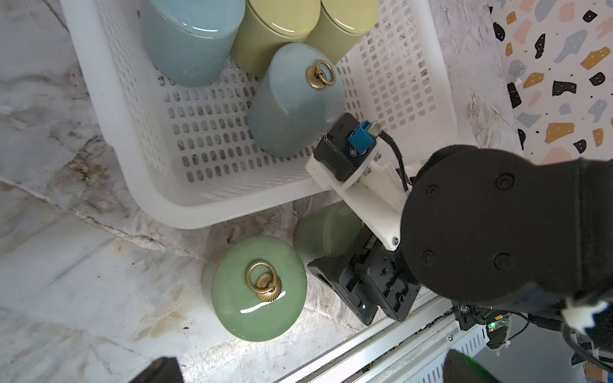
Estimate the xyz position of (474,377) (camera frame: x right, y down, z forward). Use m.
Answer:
(0.049, 0.050, 0.074)

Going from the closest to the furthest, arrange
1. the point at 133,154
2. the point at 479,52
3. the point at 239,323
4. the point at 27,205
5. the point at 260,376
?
the point at 133,154 < the point at 239,323 < the point at 27,205 < the point at 260,376 < the point at 479,52

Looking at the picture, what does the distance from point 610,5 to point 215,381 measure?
0.856 metres

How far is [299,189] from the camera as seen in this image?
0.225m

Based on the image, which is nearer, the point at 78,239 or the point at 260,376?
the point at 78,239

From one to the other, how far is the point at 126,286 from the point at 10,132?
0.485 ft

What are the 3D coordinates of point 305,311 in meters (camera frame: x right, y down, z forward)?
(-0.001, 0.135, 0.319)

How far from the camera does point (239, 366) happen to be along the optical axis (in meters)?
0.278

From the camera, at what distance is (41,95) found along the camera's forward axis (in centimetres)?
24.6

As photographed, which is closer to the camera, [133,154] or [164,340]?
[133,154]

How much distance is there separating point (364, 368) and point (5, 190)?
405 millimetres

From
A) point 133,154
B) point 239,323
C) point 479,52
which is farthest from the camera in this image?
point 479,52

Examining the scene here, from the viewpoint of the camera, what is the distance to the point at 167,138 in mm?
282

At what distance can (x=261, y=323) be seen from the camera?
0.207 meters

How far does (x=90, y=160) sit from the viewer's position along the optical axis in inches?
9.94

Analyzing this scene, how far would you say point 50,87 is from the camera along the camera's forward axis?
0.249 metres

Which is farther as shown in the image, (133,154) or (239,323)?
(239,323)

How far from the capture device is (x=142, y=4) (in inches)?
8.80

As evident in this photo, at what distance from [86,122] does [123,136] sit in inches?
4.54

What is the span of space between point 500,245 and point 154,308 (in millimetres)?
277

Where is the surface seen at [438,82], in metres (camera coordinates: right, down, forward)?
(0.159, -0.121, 0.334)

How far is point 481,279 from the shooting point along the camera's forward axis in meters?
0.100

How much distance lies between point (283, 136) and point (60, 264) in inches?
8.59
